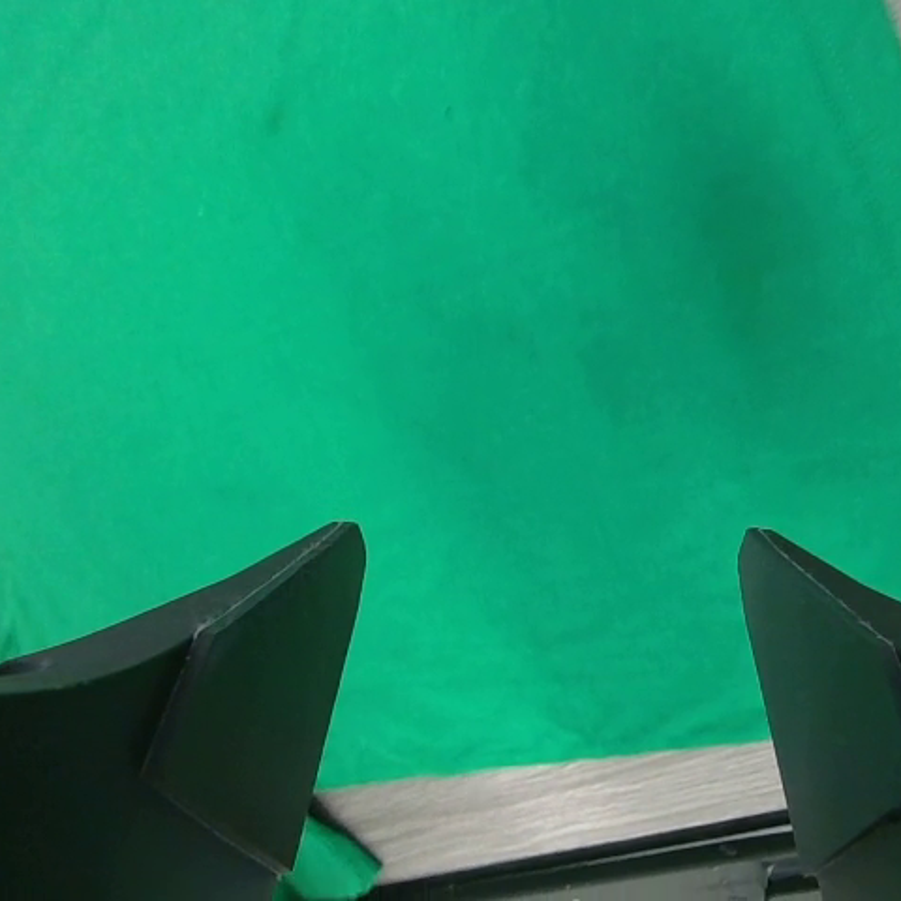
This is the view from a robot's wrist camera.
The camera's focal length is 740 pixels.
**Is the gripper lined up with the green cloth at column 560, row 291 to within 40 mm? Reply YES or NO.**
YES.

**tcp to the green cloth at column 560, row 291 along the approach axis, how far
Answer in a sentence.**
Along the tool axis, the green cloth at column 560, row 291 sits beyond the tool tip by 117 mm.

